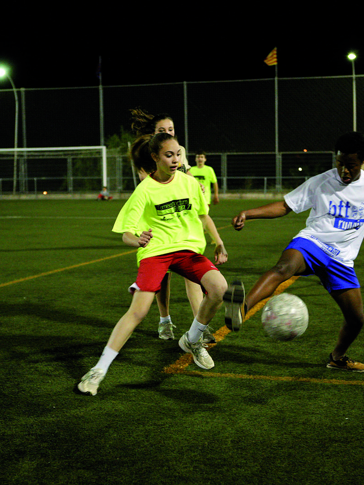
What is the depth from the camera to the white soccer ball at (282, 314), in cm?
426.2
